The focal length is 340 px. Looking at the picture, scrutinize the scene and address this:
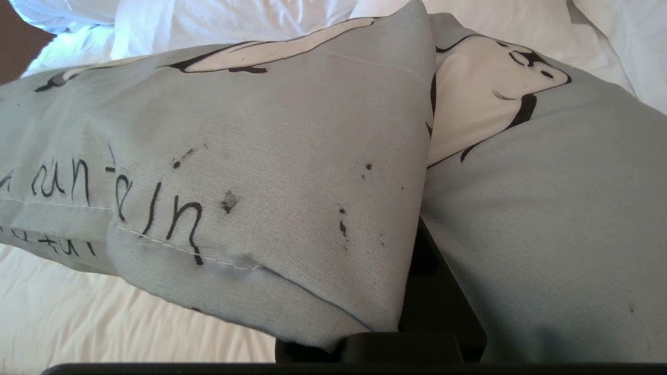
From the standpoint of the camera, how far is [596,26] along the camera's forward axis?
62.8 cm

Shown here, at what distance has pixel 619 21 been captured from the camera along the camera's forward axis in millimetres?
587

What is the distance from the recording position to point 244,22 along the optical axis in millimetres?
775

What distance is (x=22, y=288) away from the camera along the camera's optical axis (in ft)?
2.14

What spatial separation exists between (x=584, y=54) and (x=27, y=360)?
1.13 metres

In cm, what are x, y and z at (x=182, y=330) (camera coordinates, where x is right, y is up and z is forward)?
(-23.4, -22.2, 52.6)

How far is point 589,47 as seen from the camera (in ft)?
2.08

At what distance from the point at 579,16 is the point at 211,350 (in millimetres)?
883

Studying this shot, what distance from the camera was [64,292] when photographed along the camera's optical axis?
622 millimetres

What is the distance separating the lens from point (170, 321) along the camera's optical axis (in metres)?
0.54

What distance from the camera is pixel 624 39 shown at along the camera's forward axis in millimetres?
576

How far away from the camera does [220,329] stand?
514 mm

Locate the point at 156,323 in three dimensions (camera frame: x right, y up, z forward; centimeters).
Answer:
(-28.3, -21.6, 54.1)

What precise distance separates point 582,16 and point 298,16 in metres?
0.57

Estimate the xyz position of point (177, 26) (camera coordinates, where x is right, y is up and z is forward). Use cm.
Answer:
(-36.8, 38.3, 80.3)

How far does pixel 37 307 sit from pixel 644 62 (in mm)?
1121

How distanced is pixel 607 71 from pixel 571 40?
83mm

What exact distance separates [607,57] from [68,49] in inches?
59.92
